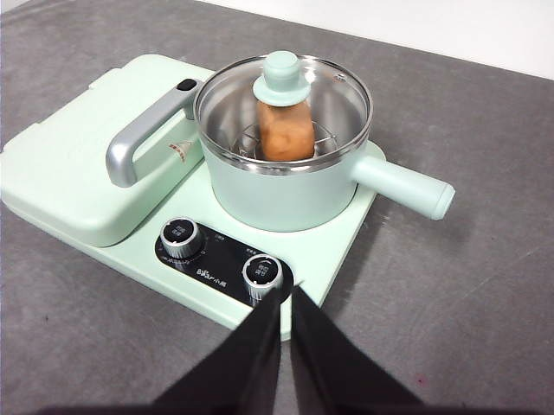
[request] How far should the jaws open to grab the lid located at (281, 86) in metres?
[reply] 0.040
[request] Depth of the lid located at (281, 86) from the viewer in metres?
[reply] 0.316
